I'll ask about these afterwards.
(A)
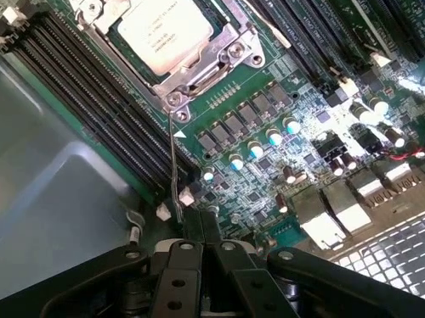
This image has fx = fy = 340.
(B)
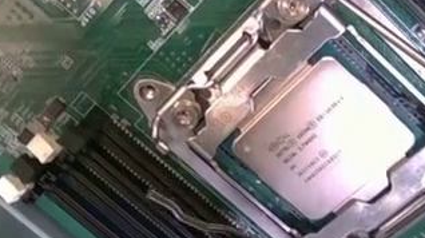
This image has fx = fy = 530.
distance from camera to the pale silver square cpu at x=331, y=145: 0.157 m
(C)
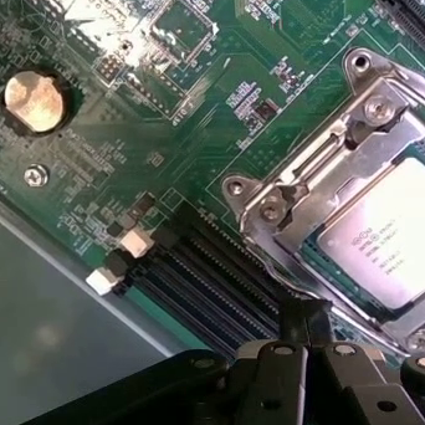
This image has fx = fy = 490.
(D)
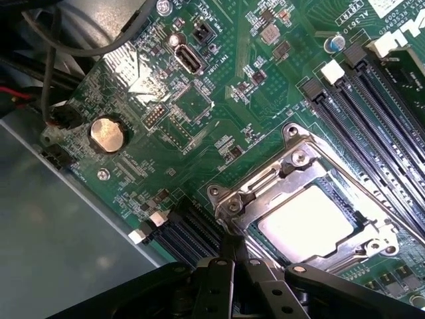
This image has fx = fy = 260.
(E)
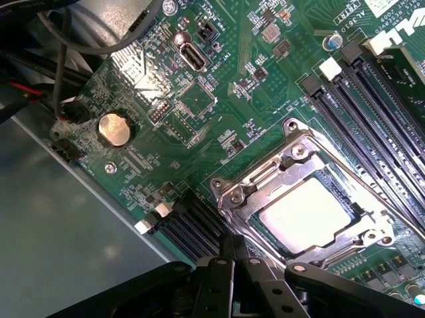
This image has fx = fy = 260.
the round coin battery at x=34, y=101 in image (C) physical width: 0.020 m
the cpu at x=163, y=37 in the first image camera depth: 0.187 m
